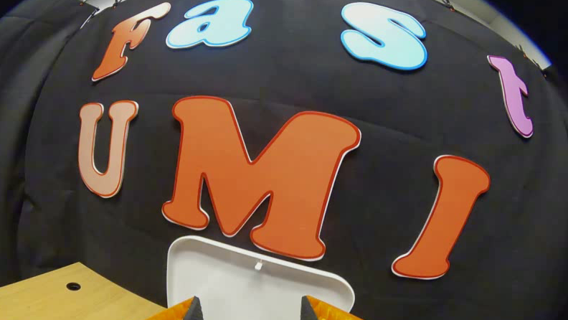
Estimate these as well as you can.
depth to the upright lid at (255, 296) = 6.7 in
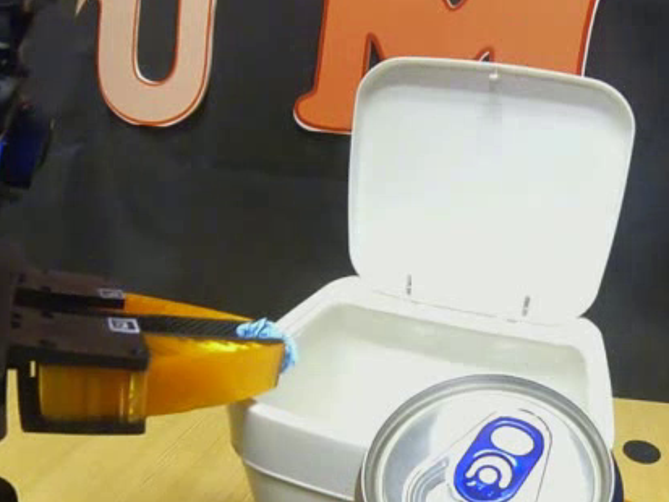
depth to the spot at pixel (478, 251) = 13.8 in
